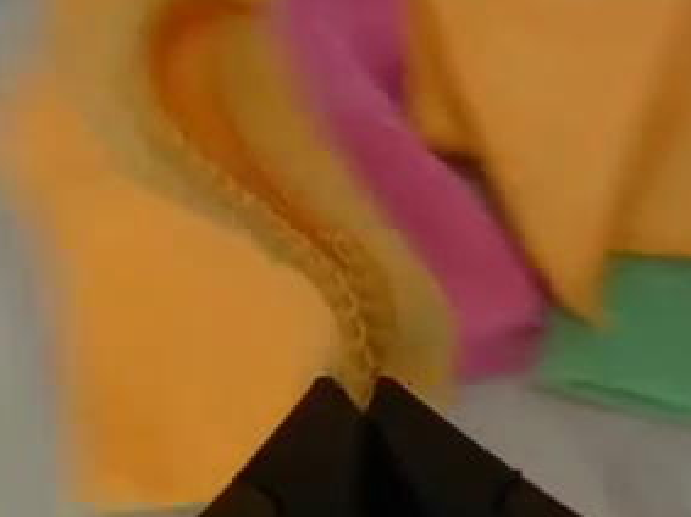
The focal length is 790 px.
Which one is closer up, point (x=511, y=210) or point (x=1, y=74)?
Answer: point (x=511, y=210)
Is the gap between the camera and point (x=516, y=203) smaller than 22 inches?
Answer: yes
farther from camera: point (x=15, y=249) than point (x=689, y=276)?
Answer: yes
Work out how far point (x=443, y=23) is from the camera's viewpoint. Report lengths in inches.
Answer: 12.3 inches
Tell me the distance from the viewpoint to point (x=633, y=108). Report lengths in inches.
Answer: 11.4 inches
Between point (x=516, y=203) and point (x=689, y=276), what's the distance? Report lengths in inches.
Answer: 2.4 inches
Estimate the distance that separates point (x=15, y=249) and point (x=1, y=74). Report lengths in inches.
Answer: 3.9 inches
